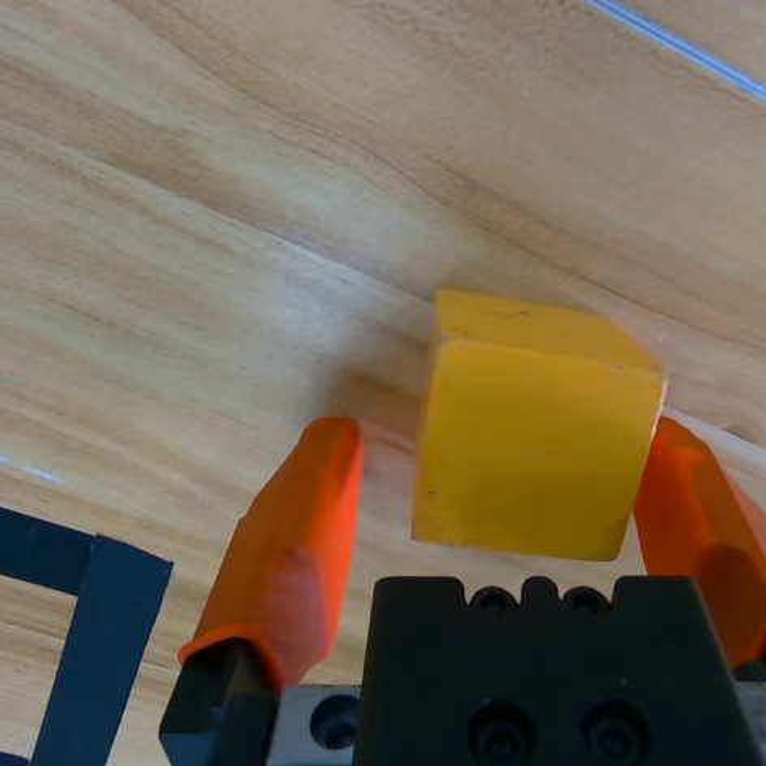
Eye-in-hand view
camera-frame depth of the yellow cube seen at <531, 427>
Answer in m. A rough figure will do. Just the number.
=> 0.11
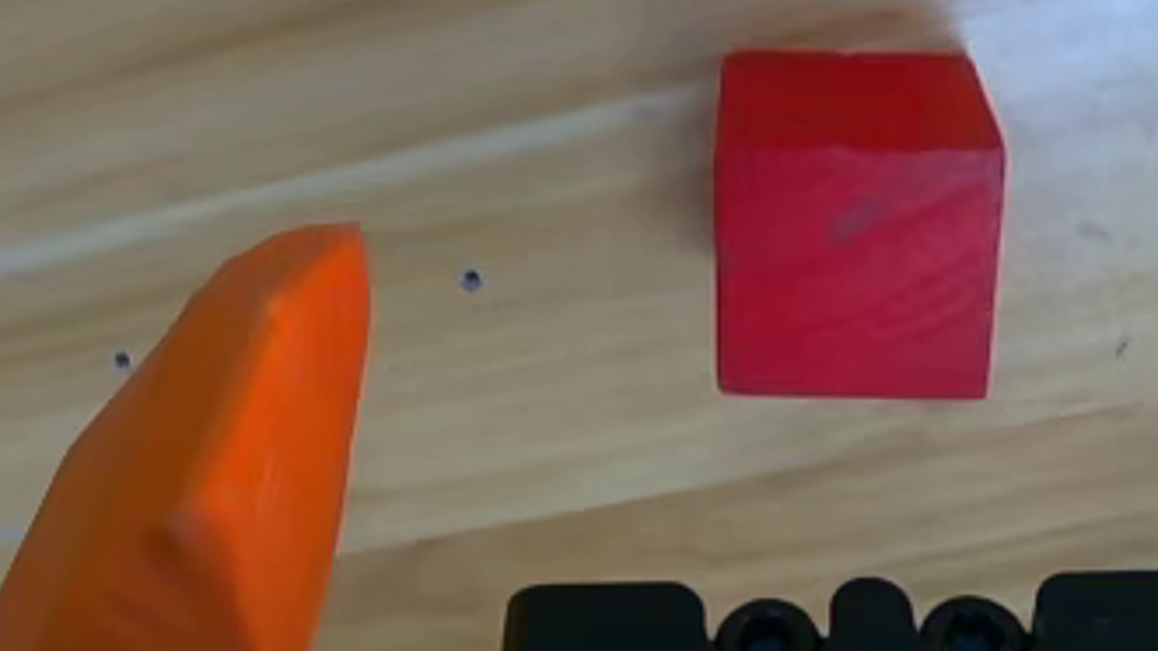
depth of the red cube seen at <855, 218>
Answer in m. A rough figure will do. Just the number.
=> 0.19
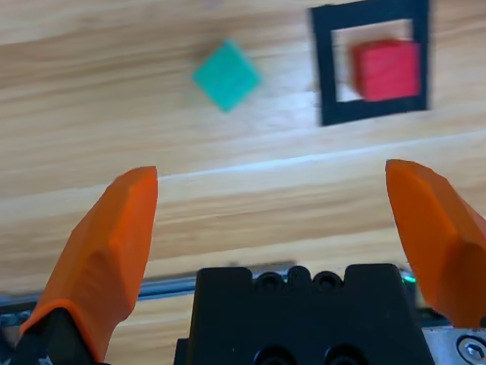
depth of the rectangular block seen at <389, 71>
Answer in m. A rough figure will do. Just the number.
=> 0.30
